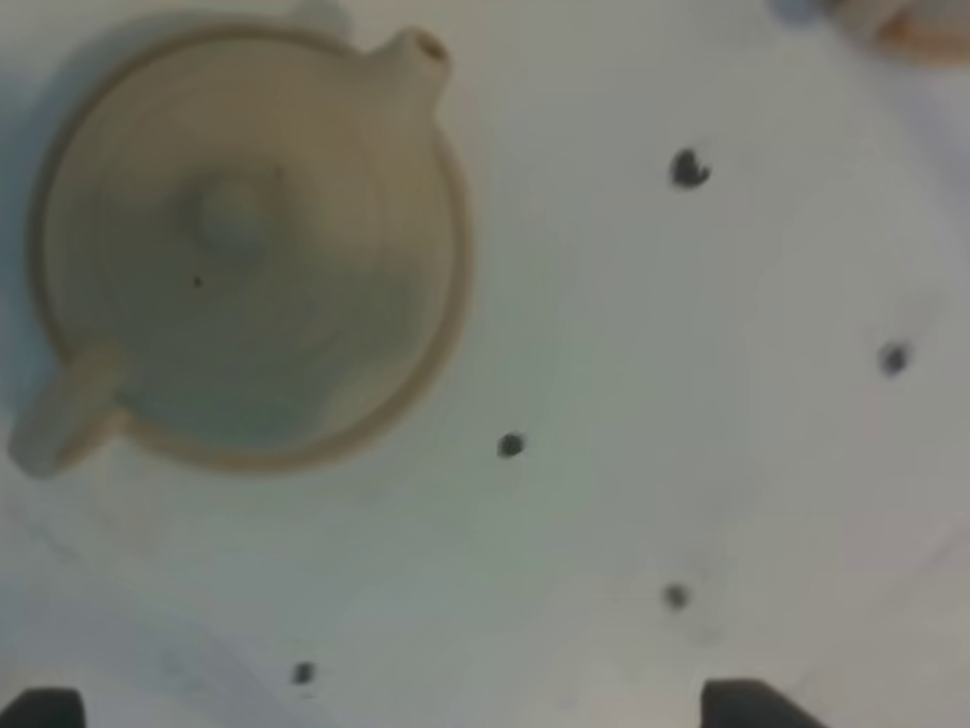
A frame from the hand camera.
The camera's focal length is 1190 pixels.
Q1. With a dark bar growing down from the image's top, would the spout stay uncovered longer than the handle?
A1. No

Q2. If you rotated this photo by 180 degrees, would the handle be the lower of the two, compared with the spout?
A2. No

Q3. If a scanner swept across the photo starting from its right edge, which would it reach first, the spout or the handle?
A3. The spout

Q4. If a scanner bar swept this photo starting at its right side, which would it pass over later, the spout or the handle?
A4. The handle

